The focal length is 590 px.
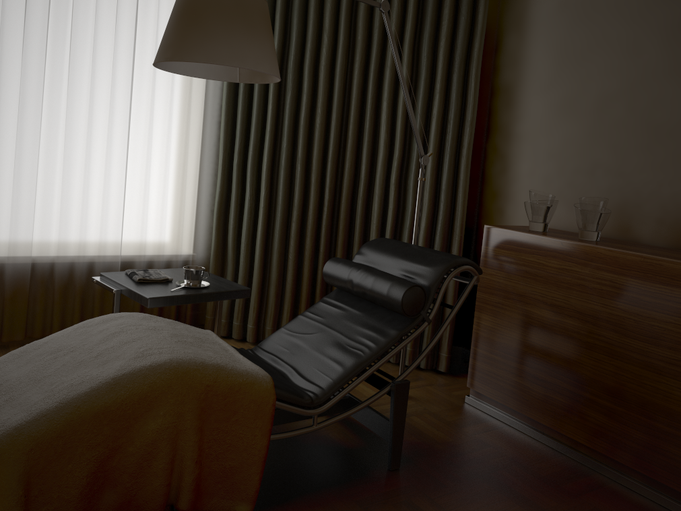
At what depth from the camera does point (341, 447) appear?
246 centimetres

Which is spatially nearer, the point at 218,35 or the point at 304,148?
the point at 218,35

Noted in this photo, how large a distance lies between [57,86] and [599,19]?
279 cm

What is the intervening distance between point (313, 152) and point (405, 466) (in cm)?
182

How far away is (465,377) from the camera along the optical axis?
3414 mm

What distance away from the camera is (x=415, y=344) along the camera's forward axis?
3442mm

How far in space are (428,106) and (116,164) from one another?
1.80 metres

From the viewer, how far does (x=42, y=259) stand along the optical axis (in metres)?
3.21

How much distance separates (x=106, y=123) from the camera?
10.7 feet

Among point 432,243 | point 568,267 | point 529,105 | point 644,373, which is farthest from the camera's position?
point 432,243

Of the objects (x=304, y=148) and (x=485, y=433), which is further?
(x=304, y=148)

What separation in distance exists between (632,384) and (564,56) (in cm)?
166

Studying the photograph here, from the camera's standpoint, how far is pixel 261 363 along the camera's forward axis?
92.4 inches

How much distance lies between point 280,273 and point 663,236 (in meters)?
2.01

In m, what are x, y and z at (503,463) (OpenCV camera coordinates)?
(0.65, 0.83, 2.46)

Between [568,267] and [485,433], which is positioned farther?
[485,433]

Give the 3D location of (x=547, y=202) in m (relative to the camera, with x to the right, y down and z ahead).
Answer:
(0.96, -0.25, 2.75)

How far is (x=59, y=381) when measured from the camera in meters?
1.75

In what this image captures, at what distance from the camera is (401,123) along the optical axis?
3327mm

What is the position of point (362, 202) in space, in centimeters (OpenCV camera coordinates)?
(13, -31, 347)

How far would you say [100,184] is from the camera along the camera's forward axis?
3.31 m

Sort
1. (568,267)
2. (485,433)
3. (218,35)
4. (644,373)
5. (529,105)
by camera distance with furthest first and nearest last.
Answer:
(529,105), (485,433), (568,267), (644,373), (218,35)

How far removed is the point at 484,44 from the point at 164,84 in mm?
1884
